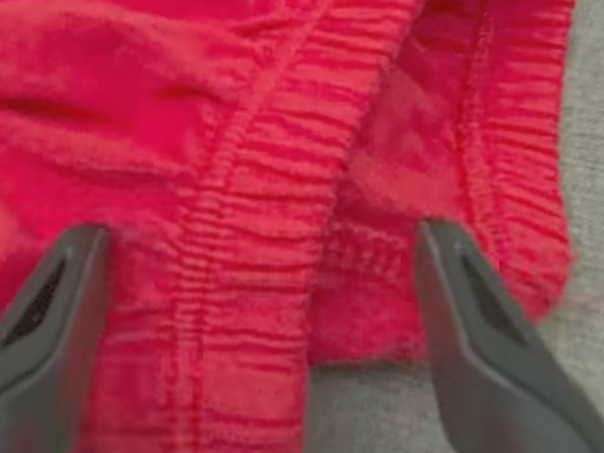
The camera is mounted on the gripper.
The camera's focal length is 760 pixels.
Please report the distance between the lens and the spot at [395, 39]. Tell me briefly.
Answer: Estimated at 11.2 centimeters.
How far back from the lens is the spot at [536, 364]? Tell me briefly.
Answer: Close to 8.3 centimeters.
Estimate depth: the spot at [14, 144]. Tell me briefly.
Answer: Estimated at 11.1 centimeters.
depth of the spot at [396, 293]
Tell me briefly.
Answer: Approximately 12.0 centimeters.
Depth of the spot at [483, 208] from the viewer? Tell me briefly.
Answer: 12.6 centimeters from the camera.
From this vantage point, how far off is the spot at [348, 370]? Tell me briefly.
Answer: I'd estimate 12.6 centimeters.
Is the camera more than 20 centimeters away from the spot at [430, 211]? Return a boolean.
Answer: False
